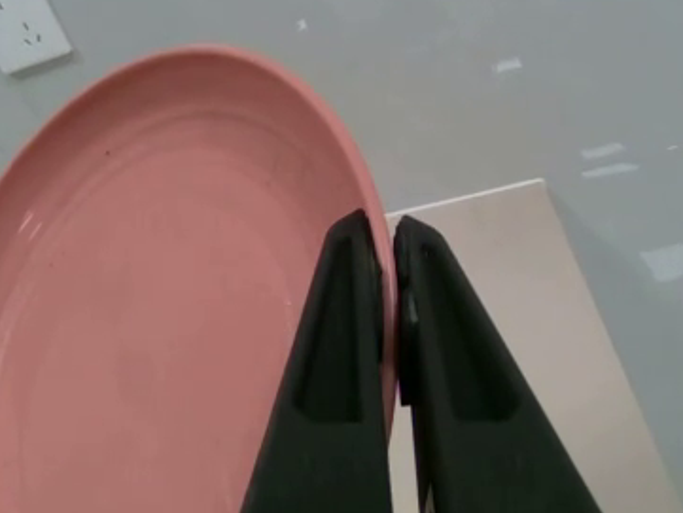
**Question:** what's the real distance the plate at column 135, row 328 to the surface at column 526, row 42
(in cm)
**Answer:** 47.5 centimetres

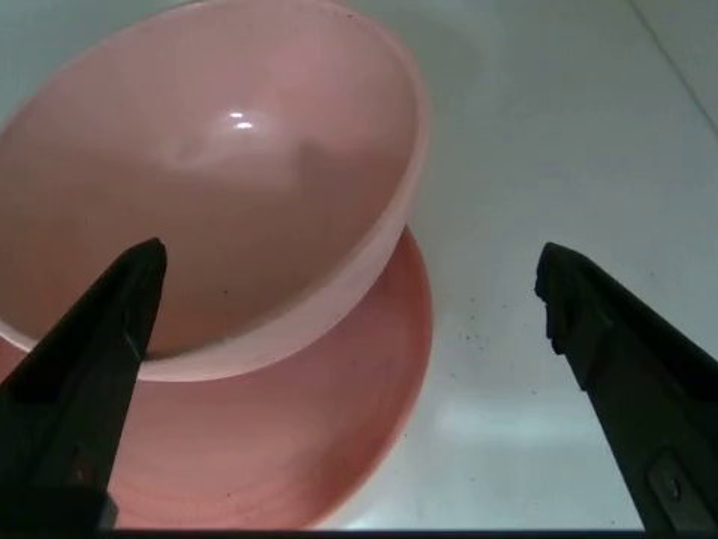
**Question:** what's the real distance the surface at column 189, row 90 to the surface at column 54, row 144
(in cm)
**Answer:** 5.1 centimetres

